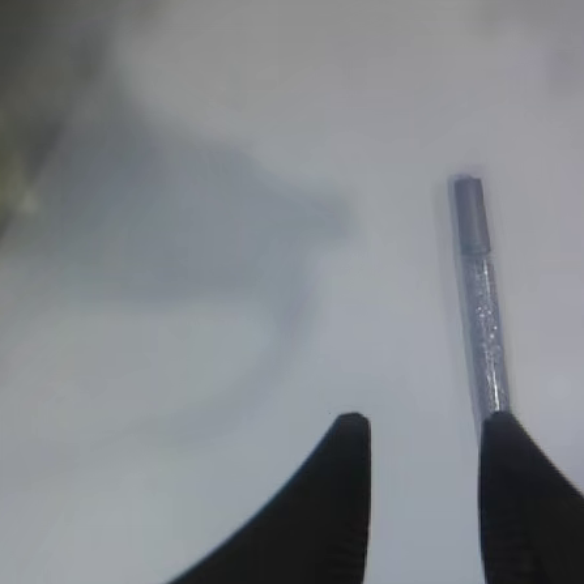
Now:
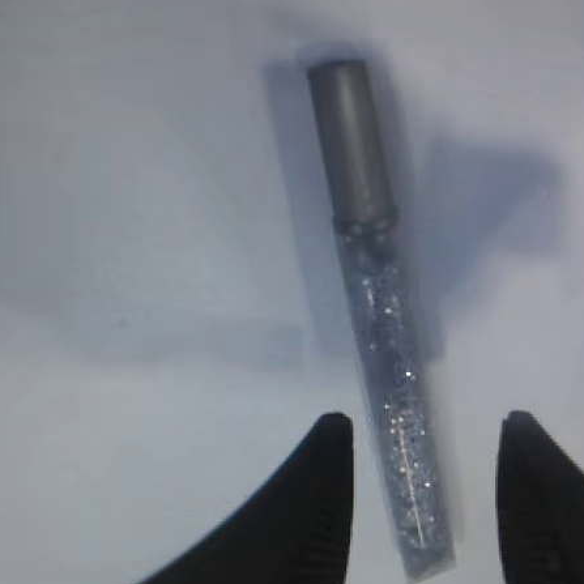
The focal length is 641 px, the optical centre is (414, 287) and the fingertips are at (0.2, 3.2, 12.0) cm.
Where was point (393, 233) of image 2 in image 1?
[489, 255]
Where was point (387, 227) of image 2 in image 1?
[486, 252]
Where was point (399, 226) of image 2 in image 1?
[491, 252]
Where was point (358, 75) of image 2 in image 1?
[479, 182]
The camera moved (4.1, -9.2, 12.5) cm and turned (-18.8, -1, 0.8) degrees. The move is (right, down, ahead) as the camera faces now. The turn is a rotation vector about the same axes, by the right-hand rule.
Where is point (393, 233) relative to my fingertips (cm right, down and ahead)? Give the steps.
Same point in image 1: (489, 255)
Lens distortion: small
With the camera's turn undone = (489, 255) rotated by (18.8, 1, -0.8) degrees = (504, 31)
Parallax in y = 31 - 233 = -202 px
Pixels from centre = 31 - 287 = -256 px
Depth = (focal length * move down - pixels from centre * move ahead) / parallax = (641 * (-9.2) - (-256) * 12.5) / (-202) = (-5897.2 - (-3200)) / (-202) = -2697.2 / (-202) = 13.4 cm
Right of the camera = (x - centre x) * depth / focal length = (393 - 414) * 13.4 / 641 = -0.4 cm
Down from the camera = (y - centre y) * depth / focal length = (233 - 287) * 13.4 / 641 = -1.1 cm
From the fingertips = (right, down, depth) - fingertips = (-0.4, -1.1, 13.4) - (0.2, 3.2, 12.0) = (-0.6, -4.3, 1.4) cm
If I closed now, would that point be between the fingertips? no
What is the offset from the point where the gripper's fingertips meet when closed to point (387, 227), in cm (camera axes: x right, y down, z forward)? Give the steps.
Same point in image 1: (486, 252)
Lens distortion: small
With the camera's turn undone = (486, 252) rotated by (18.8, 1, -0.8) degrees = (501, 27)
Parallax in y = 27 - 227 = -200 px
Pixels from centre = 27 - 287 = -260 px
Depth = (focal length * move down - pixels from centre * move ahead) / parallax = (641 * (-9.2) - (-260) * 12.5) / (-200) = (-5897.2 - (-3250)) / (-200) = -2647.2 / (-200) = 13.2 cm
Right of the camera = (x - centre x) * depth / focal length = (387 - 414) * 13.2 / 641 = -0.6 cm
Down from the camera = (y - centre y) * depth / focal length = (227 - 287) * 13.2 / 641 = -1.2 cm
From the fingertips = (right, down, depth) - fingertips = (-0.6, -1.2, 13.2) - (0.2, 3.2, 12.0) = (-0.8, -4.4, 1.2) cm
If I closed now, would that point be between the fingertips? no
